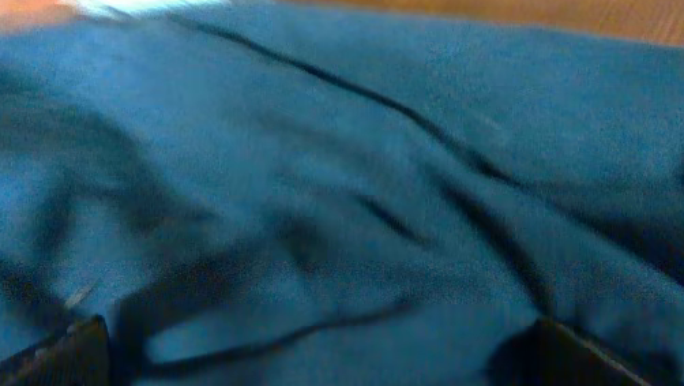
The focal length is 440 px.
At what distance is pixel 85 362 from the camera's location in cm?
8.4

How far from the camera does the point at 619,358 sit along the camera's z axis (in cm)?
7.5

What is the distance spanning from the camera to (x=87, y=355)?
8.5 cm

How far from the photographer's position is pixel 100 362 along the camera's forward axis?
0.090 meters

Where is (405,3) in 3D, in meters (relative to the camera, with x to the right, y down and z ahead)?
(0.033, -0.097, 0.224)

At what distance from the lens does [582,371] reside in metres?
0.082

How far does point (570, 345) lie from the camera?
0.281 feet

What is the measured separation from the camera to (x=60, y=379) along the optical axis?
7.6 cm

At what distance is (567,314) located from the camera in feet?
0.318

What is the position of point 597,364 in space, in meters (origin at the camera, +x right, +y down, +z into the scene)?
(0.044, 0.030, 0.078)

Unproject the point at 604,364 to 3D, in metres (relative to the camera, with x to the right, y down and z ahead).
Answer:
(0.044, 0.029, 0.076)

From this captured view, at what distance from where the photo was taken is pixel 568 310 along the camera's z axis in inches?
3.83
